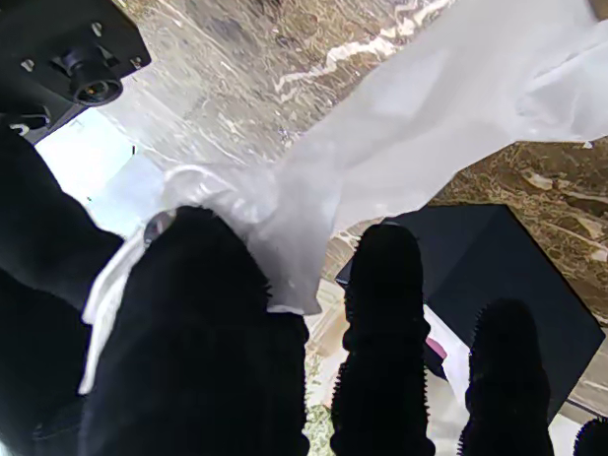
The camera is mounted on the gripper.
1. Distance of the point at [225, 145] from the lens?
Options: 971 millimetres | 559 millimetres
559 millimetres
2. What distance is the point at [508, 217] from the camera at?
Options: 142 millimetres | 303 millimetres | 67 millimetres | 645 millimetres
303 millimetres
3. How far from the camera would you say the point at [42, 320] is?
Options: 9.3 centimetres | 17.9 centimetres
17.9 centimetres
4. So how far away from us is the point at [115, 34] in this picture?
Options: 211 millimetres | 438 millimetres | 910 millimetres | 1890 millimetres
211 millimetres
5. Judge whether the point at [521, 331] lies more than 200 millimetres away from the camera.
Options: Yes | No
No
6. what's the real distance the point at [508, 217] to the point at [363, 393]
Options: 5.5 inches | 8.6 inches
8.6 inches
